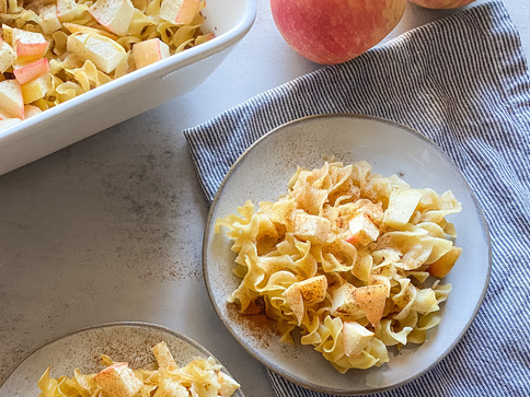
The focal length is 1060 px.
- what is distance of the plate rim seen at (283, 371) to the camera
- 0.593m
- the plate rim seen at (283, 371) how wide
- 0.164m
- Tell me how wide the round plate seen at (383, 161) is.
- 0.163m
- Depth reading at the round plate seen at (383, 161)?
- 0.623m
- Calculate the distance from the round plate seen at (383, 161) to the plate rim seen at (283, 371).
- 0.139m
